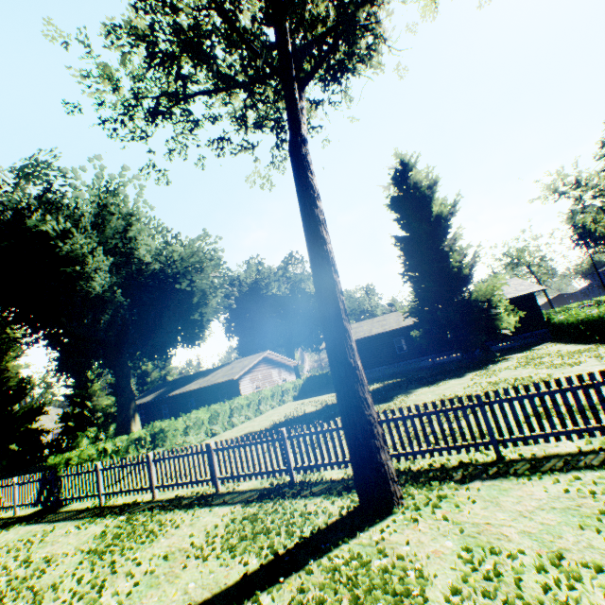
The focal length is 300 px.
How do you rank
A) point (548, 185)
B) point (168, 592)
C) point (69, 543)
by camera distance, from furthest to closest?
point (548, 185) > point (69, 543) > point (168, 592)

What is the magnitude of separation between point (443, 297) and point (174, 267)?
23326mm

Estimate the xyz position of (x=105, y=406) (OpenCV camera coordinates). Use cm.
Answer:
(-2904, 1539, 4456)

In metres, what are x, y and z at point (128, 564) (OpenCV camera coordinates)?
(-3.42, 5.15, 5.94)

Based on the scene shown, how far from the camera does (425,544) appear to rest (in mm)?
4371

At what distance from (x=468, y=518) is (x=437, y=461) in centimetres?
238

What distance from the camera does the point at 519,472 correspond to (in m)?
5.75

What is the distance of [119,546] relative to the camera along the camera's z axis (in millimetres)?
6777

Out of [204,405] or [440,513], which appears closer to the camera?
[440,513]

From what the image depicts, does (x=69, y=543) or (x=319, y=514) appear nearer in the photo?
(x=319, y=514)

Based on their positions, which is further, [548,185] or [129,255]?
[548,185]

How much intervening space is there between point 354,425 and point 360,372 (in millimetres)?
1011

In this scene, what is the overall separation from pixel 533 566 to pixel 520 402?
3.73 m

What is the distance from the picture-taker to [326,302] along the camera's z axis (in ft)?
21.1

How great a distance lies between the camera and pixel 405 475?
6668 millimetres

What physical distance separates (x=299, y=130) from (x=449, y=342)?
2453 cm

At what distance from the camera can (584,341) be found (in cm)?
2067

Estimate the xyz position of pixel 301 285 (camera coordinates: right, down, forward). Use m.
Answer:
(-0.23, -2.73, 49.97)

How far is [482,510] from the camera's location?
15.9 ft

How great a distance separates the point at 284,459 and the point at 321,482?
1244mm

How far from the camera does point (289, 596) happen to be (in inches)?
159

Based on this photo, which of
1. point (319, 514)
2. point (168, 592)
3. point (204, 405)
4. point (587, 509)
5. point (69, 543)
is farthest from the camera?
point (204, 405)

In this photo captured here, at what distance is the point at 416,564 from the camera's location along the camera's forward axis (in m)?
3.96
